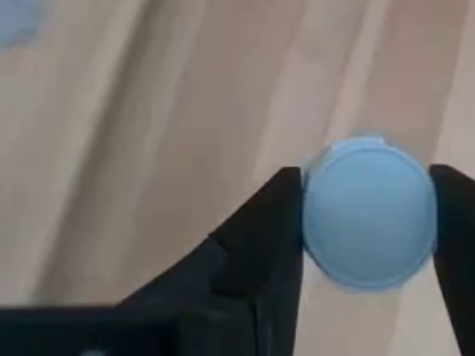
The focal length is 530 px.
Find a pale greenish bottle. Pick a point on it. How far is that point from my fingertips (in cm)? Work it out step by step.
Where the fingertips would meet: at (368, 200), depth ~ 10.9 cm
Pale greenish bottle: at (369, 214), depth ~ 9.8 cm
Forward = object depth - fingertip depth = 9.8 - 10.9 = -1.1 cm
Right of the fingertips ~ -0.1 cm
Down from the fingertips ~ 0.1 cm
Total distance = sqrt(forward**2 + right**2 + down**2) = sqrt((-1.1)**2 + (-0.1)**2 + 0.1**2) = 1.1 cm
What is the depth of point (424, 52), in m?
0.295
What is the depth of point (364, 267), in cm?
9.7
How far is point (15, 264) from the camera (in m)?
0.204
